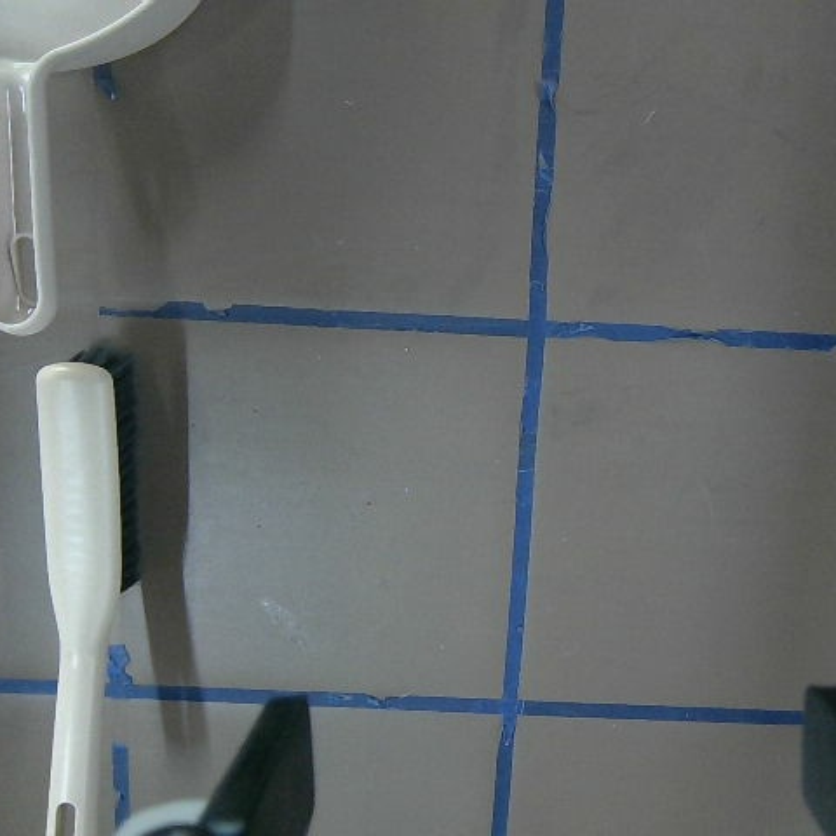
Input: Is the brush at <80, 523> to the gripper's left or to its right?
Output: Left.
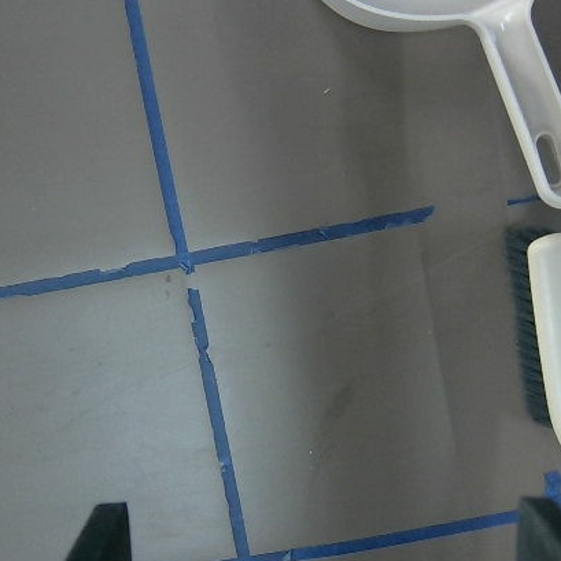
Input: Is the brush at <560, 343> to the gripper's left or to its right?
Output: Right.
